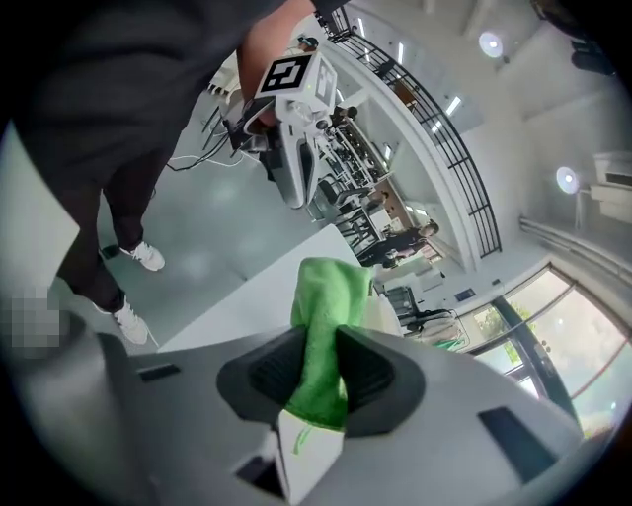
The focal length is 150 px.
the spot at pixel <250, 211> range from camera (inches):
54.6
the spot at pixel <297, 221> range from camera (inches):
79.8
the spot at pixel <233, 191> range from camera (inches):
50.9
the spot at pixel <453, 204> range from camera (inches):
108.0
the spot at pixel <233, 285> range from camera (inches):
39.5
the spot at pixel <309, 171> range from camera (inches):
7.7
